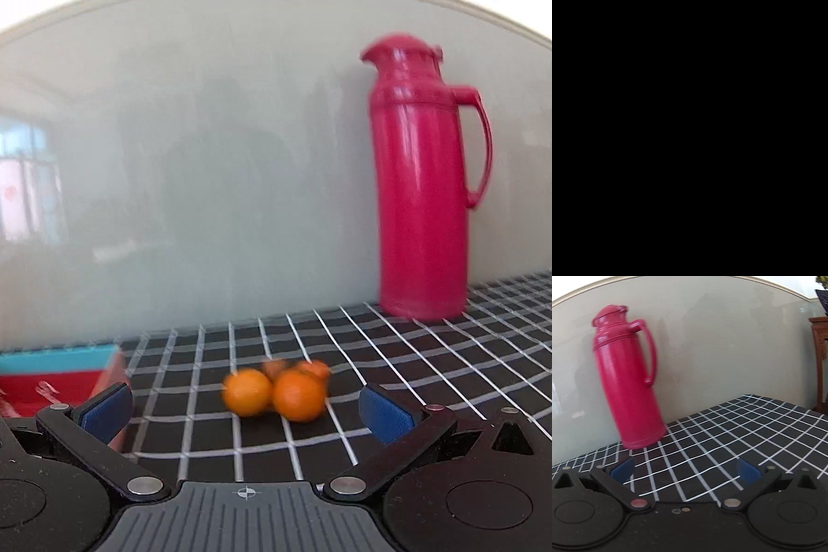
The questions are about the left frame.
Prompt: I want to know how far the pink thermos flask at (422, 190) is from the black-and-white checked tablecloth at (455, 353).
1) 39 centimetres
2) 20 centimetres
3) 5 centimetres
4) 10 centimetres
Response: 2

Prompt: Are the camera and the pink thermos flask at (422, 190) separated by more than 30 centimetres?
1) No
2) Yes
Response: 2

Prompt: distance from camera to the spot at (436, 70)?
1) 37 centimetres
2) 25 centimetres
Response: 1

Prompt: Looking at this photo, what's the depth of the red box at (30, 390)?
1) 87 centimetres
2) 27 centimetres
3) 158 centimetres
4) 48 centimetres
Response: 2

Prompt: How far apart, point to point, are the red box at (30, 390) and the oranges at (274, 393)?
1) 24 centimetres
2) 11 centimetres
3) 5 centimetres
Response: 1

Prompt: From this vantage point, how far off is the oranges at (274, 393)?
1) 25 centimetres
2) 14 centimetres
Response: 1

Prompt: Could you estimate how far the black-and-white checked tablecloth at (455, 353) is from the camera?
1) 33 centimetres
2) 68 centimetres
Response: 1

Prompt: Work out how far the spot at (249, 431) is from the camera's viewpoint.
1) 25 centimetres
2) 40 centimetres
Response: 1

